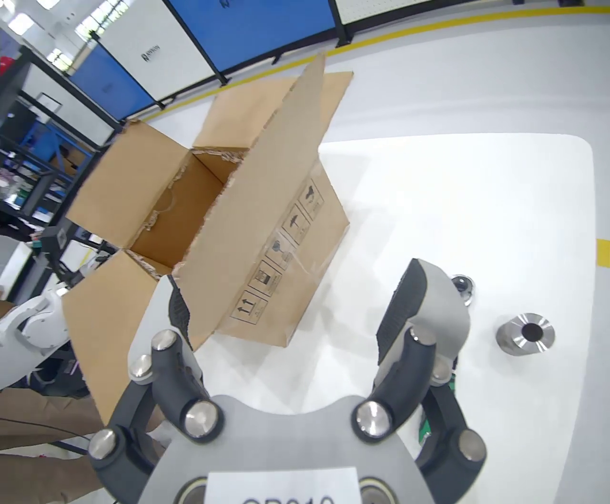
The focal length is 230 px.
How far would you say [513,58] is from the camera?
1089 mm

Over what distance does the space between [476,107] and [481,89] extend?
14.0cm

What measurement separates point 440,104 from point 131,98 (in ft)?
13.780

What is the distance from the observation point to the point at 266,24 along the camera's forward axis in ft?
6.444

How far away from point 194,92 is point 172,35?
656mm

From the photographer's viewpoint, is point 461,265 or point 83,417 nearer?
point 461,265

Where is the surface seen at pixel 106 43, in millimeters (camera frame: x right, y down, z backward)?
(-2400, -2626, -2565)

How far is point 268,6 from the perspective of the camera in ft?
5.981

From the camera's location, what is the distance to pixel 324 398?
316mm

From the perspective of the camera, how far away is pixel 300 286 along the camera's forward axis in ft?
1.110

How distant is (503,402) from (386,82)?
176.5 cm

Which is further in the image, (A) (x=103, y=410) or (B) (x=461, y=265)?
(B) (x=461, y=265)

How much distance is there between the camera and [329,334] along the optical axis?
13.61 inches

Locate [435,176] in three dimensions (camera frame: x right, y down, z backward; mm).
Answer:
(218, -119, -357)

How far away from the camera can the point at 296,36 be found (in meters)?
2.005

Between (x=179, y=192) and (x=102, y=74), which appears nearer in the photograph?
(x=179, y=192)

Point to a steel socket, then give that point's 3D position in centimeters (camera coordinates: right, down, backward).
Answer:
(524, 333), at (22.1, 7.9, -21.2)

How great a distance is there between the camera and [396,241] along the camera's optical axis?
35.1 centimetres
